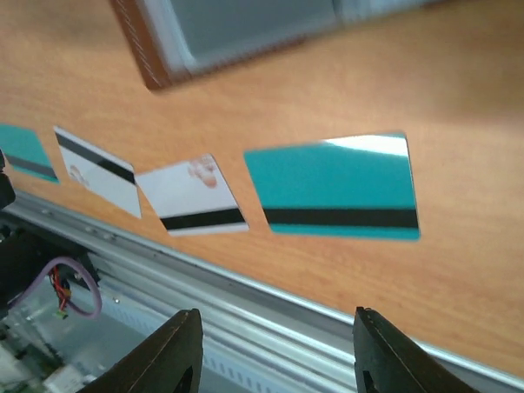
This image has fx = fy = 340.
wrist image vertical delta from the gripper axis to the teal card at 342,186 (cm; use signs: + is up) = 0.9
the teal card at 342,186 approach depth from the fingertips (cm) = 8.1
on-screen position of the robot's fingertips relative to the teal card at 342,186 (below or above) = below
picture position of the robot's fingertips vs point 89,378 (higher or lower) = higher
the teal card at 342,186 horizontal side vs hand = right
